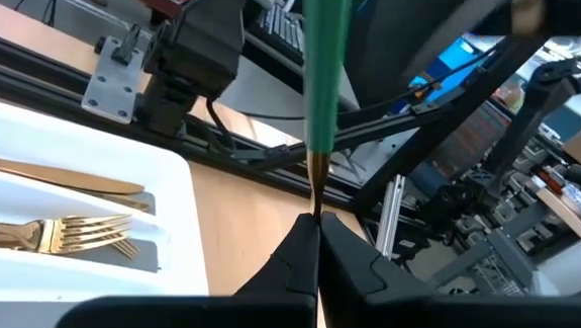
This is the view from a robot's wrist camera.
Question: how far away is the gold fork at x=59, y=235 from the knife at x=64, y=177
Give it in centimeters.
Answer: about 6.9 cm

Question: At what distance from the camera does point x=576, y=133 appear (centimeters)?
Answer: about 267.8 cm

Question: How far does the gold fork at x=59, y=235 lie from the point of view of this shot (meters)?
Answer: about 0.230 m

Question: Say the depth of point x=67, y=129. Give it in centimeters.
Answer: about 27.7 cm

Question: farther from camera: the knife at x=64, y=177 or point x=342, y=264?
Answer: the knife at x=64, y=177

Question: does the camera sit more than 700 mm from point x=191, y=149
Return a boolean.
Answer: false

